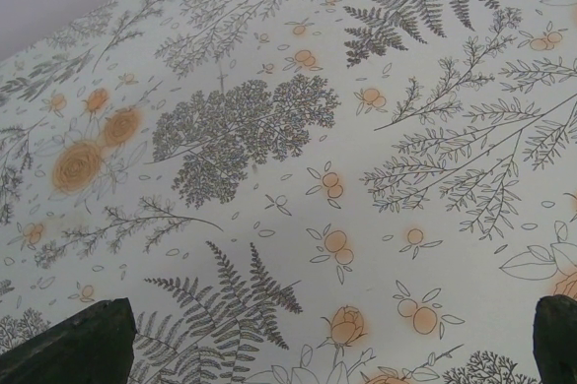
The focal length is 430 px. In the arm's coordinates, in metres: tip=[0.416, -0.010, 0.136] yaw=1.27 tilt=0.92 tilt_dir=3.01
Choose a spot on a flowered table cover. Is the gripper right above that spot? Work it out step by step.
Flowered table cover: at (346, 144)
Where the gripper would land: (390, 353)
Error right in the image ≈ -0.017 m
Error up in the image ≈ 0.116 m
Image right, in the arm's axes = (cos(yaw), sin(yaw)) = (cos(1.27), sin(1.27)) = (0.296, 0.955)
Image up, in the arm's axes = (-sin(yaw), cos(yaw)) = (-0.955, 0.296)
Move = error right × image right + error up × image up = -0.017 × (0.296, 0.955) + 0.116 × (-0.955, 0.296) = (-0.116, 0.018) m
Target = tip + move = (0.416, -0.010) + (-0.116, 0.018) = (0.300, 0.008) m
Distance to move = √((-0.116)² + 0.018²) = 0.117 m
Lined up (within 0.02 m)? 0.117 ≥ 0.02, so no
